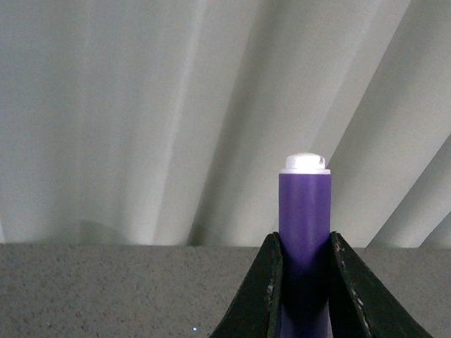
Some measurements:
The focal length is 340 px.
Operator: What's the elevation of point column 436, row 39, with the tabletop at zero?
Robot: 33.4 centimeters
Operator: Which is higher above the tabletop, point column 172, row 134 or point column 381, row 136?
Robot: Point column 381, row 136
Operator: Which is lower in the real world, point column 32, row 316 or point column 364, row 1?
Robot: Point column 32, row 316
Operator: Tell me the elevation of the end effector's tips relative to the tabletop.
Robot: 26.8 centimeters
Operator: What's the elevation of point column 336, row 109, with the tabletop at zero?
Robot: 23.2 centimeters
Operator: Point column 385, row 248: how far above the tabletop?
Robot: 0.0 centimeters
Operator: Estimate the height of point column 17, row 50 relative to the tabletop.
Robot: 21.7 centimeters
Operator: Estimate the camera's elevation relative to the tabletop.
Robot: 33.2 centimeters
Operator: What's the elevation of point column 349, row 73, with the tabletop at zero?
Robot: 27.4 centimeters
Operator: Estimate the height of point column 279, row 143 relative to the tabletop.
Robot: 17.3 centimeters
